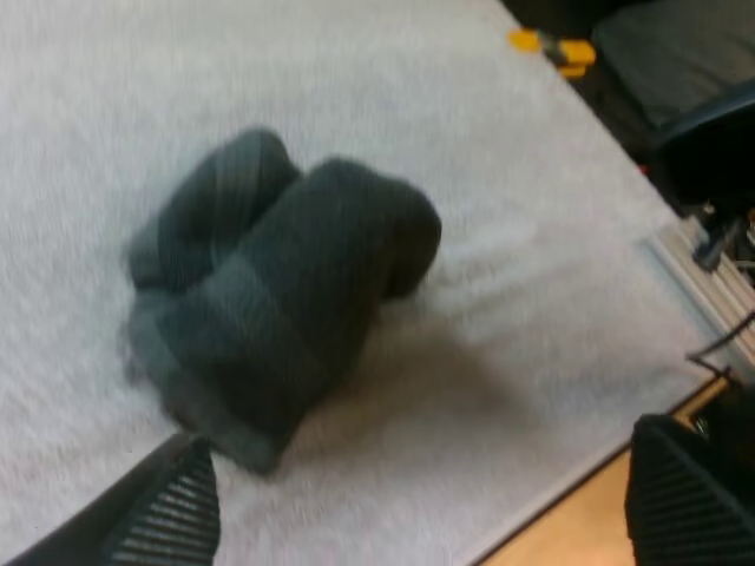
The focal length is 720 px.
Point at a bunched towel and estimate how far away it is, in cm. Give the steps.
Location: (277, 301)
Edge pixels: (162, 405), (354, 161)
Span in the image = sqrt((354 - 162)^2 + (405 - 161)^2) = 310 px
Physical span ≈ 15.9 cm
Distance from the camera = focal length * physical span / span in the image = 720 * 15.9 / 310 = 36.9 cm
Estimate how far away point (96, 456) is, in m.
0.340
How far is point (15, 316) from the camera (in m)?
0.360
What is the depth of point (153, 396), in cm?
36.9
